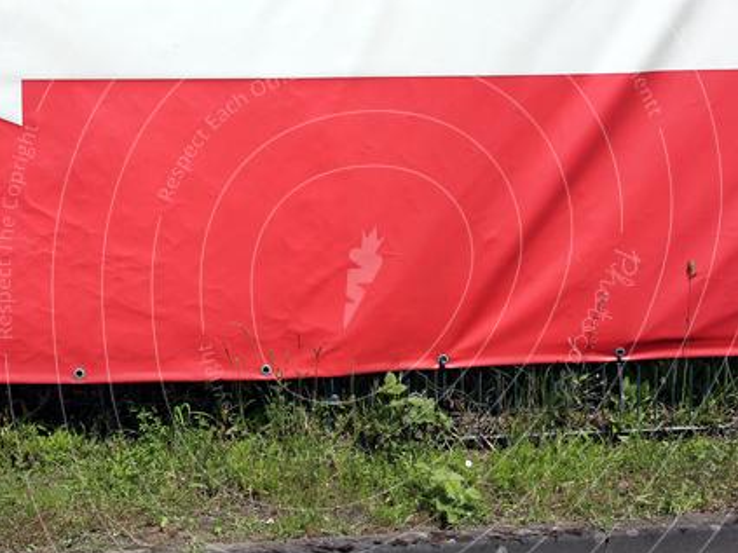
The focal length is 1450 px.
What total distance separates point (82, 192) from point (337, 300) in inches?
39.7

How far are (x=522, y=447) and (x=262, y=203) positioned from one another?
4.43 feet

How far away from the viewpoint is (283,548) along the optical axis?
4.83 metres

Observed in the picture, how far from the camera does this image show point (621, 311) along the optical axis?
18.2 ft

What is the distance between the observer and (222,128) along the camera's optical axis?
207 inches

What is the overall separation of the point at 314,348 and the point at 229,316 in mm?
338

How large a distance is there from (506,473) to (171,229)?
1516mm

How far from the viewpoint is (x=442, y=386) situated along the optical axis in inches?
219

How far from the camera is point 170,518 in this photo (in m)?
4.97

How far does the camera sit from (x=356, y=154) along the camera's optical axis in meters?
5.33

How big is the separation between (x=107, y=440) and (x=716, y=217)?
2468 millimetres

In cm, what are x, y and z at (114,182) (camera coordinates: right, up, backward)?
(-92, 34, -525)

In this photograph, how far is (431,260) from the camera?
5.41 metres

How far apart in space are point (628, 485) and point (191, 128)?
6.77ft

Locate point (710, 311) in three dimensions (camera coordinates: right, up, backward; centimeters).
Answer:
(132, -14, -560)

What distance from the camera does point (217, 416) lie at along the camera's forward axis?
551cm

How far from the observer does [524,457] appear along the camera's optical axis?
17.9ft

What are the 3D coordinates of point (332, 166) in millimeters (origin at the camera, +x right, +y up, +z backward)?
(-134, 402, -5325)
